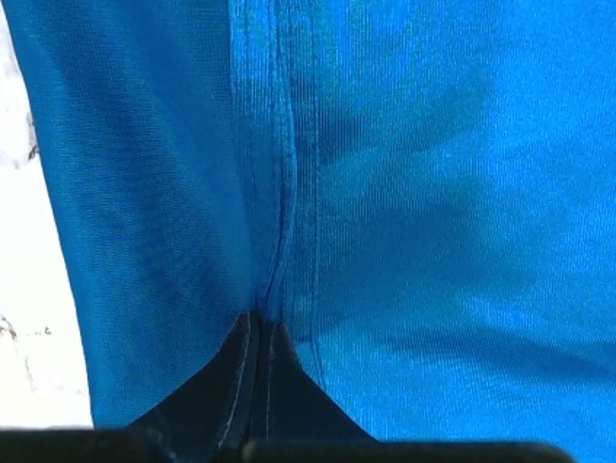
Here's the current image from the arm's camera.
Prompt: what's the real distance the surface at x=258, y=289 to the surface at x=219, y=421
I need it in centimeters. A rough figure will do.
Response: 6 cm.

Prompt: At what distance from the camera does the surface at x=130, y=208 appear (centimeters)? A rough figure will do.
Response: 14 cm.

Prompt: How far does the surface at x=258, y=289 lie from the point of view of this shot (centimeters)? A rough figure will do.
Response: 14 cm.

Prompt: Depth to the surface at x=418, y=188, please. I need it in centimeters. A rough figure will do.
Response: 14 cm.

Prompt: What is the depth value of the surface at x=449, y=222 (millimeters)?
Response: 139 mm.

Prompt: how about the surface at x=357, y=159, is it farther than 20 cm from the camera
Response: No.

